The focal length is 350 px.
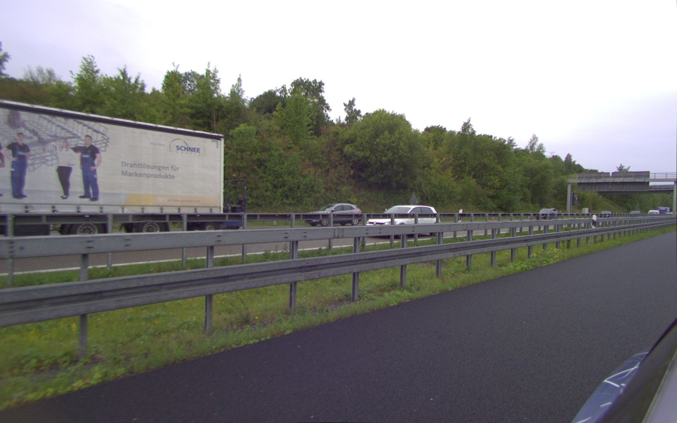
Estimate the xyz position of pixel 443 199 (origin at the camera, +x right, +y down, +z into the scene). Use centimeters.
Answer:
(1472, -99, 4698)

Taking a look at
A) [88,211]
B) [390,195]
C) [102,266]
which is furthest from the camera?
[390,195]

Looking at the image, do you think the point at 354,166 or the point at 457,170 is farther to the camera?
the point at 457,170

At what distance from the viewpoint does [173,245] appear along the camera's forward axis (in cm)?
403

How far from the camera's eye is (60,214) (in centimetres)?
615

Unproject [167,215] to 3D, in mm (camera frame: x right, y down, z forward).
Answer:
(-3447, 164, 7232)

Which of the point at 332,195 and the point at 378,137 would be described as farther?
the point at 378,137

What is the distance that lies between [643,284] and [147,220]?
32.7 ft

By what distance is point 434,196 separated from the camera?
4519 centimetres

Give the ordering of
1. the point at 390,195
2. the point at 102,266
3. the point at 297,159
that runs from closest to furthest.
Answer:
the point at 102,266 < the point at 297,159 < the point at 390,195

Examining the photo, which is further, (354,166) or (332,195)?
(354,166)

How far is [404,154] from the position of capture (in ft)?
125

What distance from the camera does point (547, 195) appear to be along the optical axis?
70186 millimetres

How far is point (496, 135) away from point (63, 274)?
64195mm

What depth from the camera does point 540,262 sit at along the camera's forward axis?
1039cm

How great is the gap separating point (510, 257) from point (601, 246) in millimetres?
6316

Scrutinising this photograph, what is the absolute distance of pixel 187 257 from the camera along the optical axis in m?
8.02

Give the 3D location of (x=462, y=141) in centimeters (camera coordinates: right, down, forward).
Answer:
(2246, -1121, 6137)

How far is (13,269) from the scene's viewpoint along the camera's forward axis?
556 centimetres

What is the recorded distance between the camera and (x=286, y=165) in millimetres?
32232

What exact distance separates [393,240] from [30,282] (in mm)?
10707

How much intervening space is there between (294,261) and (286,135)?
91.0 feet

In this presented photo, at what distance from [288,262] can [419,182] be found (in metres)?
37.9
